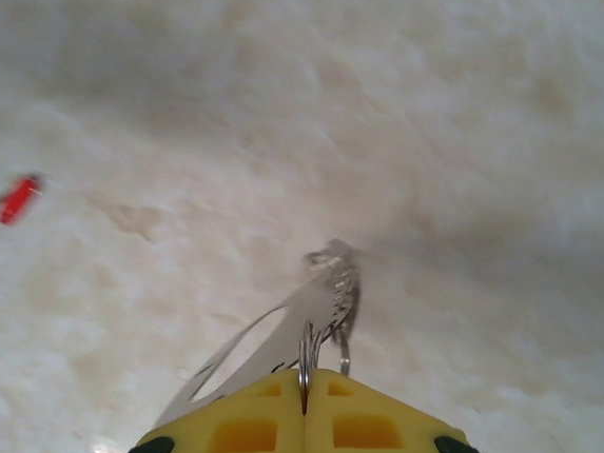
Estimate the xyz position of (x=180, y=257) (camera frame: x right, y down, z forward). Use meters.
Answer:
(-0.092, 0.024, 0.314)

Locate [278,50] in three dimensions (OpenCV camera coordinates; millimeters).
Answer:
(-20, -156, 368)

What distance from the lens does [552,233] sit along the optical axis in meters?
0.264

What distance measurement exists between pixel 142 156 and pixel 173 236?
0.085 metres

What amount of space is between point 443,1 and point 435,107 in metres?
0.107

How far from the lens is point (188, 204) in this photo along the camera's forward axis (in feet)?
1.080

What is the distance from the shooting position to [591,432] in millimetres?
221

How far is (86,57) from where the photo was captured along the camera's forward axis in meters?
0.418

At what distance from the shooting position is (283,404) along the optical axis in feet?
0.243

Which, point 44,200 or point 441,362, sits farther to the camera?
point 44,200

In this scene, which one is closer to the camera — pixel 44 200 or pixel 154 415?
pixel 154 415

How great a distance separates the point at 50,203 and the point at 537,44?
41.9 cm

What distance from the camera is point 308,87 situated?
1.136 ft

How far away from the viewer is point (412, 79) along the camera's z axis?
0.328 metres

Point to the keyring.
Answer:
(273,343)

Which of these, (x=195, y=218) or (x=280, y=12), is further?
(x=280, y=12)

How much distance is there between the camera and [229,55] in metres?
0.378

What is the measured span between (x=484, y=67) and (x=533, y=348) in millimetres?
209
